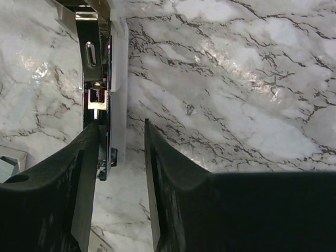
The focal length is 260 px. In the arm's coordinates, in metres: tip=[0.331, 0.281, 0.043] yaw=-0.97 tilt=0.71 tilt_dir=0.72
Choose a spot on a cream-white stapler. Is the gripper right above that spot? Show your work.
Cream-white stapler: at (117, 78)
Spot straight below the gripper: (125, 120)
Offset right in the picture ≈ -0.003 m
Offset up in the picture ≈ 0.030 m
Picture right, in the arm's axes = (cos(yaw), sin(yaw)) = (cos(-0.97), sin(-0.97)) = (0.565, -0.825)
Picture up, in the arm's axes = (-sin(yaw), cos(yaw)) = (0.825, 0.565)
Move = offset right · picture right + offset up · picture up = -0.003 · (0.565, -0.825) + 0.030 · (0.825, 0.565) = (0.023, 0.019) m
New position = tip + move = (0.331, 0.281) + (0.023, 0.019) = (0.354, 0.300) m
Distance to move = √(0.023² + 0.019²) = 0.030 m
Lined up (within 0.02 m)? 0.030 ≥ 0.02, so no
